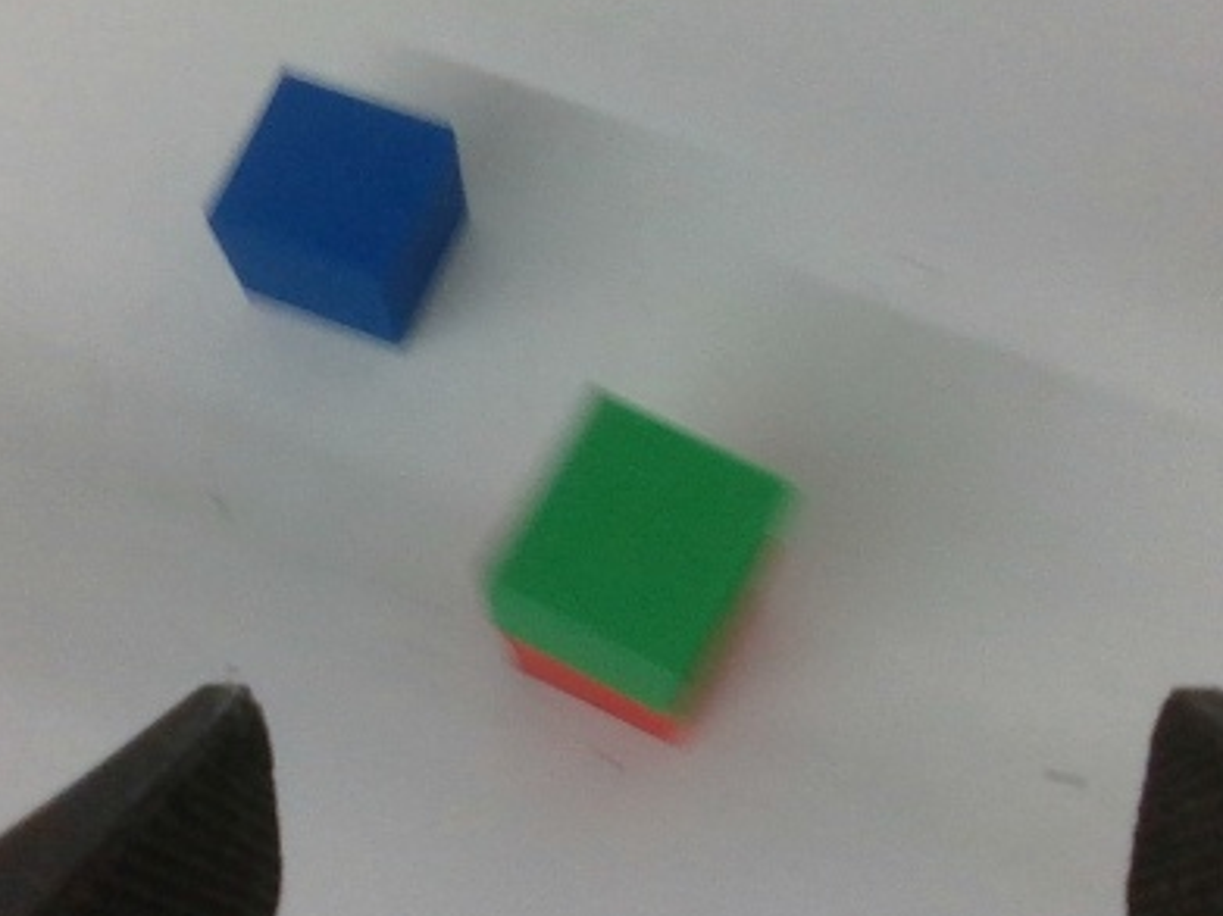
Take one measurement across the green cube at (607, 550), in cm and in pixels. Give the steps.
True size ≈ 4.6 cm
Opposite edges: (530, 512), (734, 614)
Apparent size = √((734 − 530)² + (614 − 512)²) = 228 px
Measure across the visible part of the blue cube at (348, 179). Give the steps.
True size ≈ 5.9 cm
Opposite edges: (304, 309), (374, 105)
Apparent size = √((374 − 304)² + (309 − 105)²) = 216 px
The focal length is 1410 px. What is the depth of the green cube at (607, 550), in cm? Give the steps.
Depth = focal length × true size ÷ apparent size = 1410 × 4.6 ÷ 228 = 28.4 cm
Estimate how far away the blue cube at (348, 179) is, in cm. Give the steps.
Depth = focal length × true size ÷ apparent size = 1410 × 5.9 ÷ 216 = 38.5 cm
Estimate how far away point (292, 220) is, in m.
0.363
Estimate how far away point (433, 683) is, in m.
0.373
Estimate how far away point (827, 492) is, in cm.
39.8
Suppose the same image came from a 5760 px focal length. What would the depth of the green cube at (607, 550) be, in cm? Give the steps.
Depth = focal length × true size ÷ apparent size = 5760 × 4.6 ÷ 228 = 116.2 cm
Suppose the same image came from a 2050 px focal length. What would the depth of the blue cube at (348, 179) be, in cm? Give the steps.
Depth = focal length × true size ÷ apparent size = 2050 × 5.9 ÷ 216 = 56.0 cm
